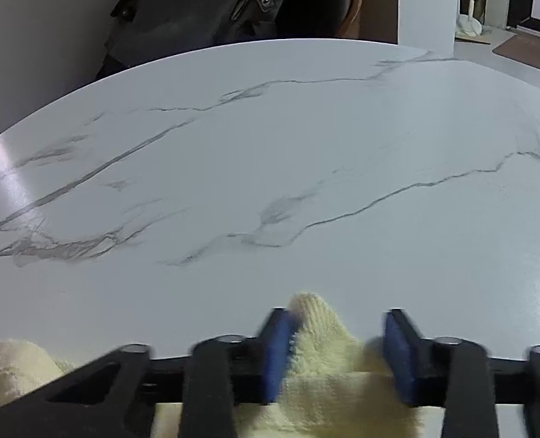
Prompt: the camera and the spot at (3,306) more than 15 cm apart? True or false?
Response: True

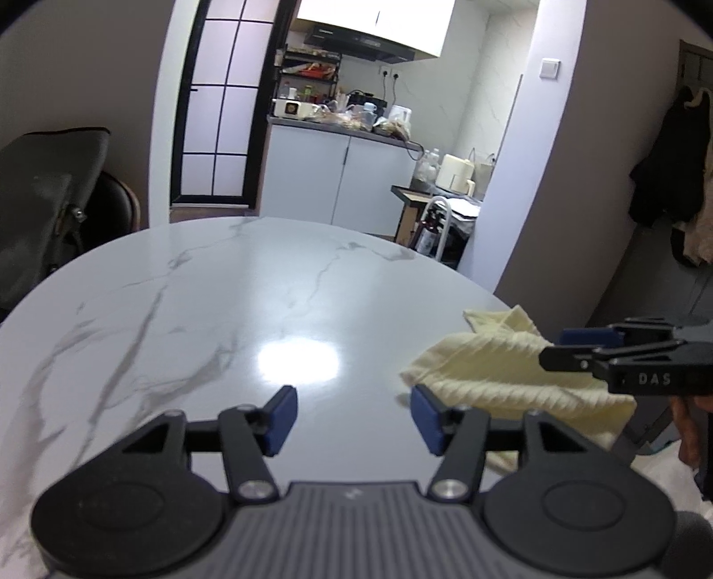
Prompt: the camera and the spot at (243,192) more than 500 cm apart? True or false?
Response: False

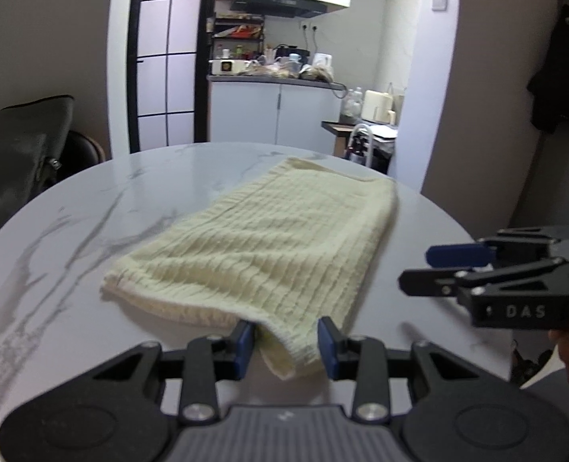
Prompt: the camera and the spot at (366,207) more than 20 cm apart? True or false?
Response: True

